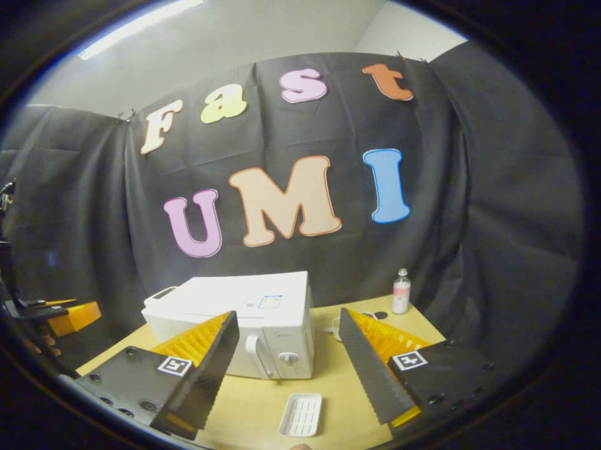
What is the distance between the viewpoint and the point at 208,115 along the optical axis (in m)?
0.662

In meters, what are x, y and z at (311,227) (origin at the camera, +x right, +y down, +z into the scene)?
(0.039, 0.011, 0.701)

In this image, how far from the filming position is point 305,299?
16.53 inches

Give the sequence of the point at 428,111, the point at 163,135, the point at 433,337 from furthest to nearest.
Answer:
1. the point at 163,135
2. the point at 428,111
3. the point at 433,337

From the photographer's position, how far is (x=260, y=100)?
2.141 ft

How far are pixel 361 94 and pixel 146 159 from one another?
102.7cm

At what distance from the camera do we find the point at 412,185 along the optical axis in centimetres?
66.7

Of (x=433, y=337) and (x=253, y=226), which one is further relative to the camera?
(x=253, y=226)

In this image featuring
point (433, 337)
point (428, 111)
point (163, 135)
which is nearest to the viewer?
point (433, 337)

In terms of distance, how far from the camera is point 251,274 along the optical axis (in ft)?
2.441

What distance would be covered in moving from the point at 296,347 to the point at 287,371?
0.102 meters

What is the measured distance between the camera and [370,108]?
2.087 ft

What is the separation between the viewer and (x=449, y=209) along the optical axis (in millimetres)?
672

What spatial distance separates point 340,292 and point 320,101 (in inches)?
33.80

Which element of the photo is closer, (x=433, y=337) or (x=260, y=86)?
(x=433, y=337)

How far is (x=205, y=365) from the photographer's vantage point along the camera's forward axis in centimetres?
6.2

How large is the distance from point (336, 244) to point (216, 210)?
47.1 centimetres

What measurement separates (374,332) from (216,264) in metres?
0.760

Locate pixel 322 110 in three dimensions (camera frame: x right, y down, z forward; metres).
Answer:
(0.095, -0.501, 0.650)

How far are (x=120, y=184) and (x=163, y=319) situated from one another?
0.812m

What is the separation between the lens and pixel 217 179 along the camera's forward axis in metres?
0.698

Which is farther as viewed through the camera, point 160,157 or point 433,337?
point 160,157

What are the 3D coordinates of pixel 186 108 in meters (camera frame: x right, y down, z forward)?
(-0.512, -0.626, 0.661)
